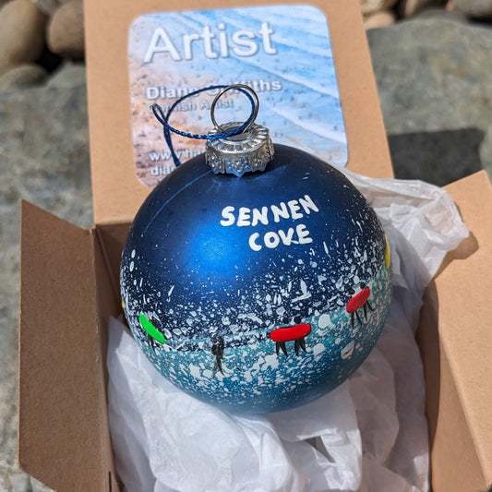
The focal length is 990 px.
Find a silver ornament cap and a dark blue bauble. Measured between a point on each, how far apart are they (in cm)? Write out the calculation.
Silver ornament cap: at (238, 143), depth ≈ 28.4 cm
Dark blue bauble: at (256, 282), depth ≈ 27.8 cm
Difference in the image plane ≈ 4.0 cm
Depth difference = 28.4 - 27.8 = 0.6 cm
Distance = √(difference in the image plane² + depth difference²) = √(4.0² + 0.6²) = 4.0 cm
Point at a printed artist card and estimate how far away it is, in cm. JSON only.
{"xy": [228, 61], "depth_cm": 38.1}
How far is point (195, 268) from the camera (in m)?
0.281
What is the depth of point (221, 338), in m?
0.283
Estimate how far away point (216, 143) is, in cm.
28.6
